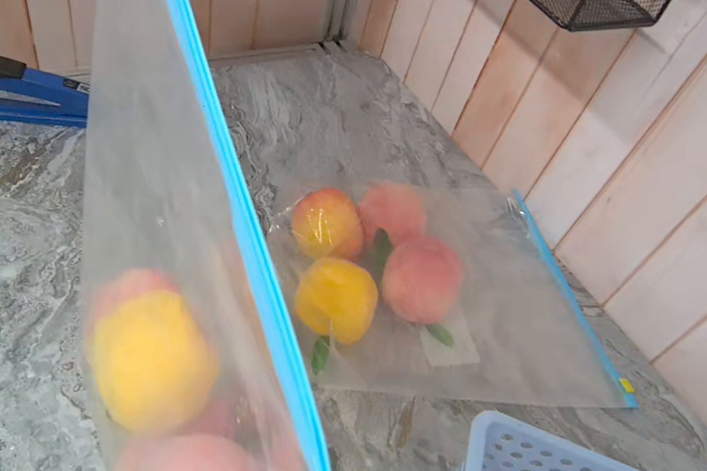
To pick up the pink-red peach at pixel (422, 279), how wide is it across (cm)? 7.1
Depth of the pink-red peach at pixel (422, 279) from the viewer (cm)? 49.5
